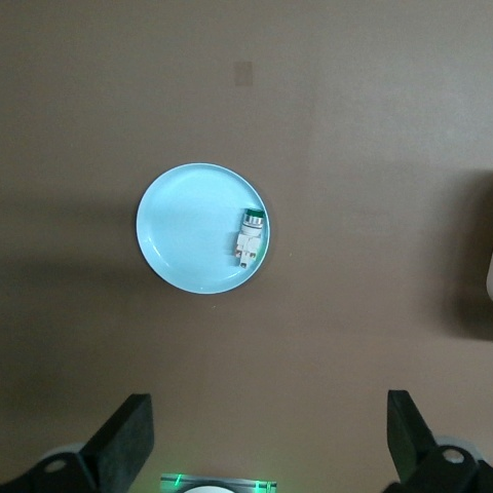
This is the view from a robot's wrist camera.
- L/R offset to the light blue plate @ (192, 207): left by 5.4 in
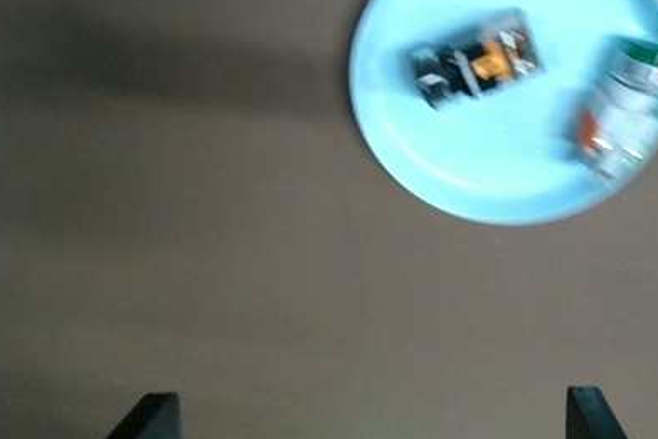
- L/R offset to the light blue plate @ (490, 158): right by 2.2 in
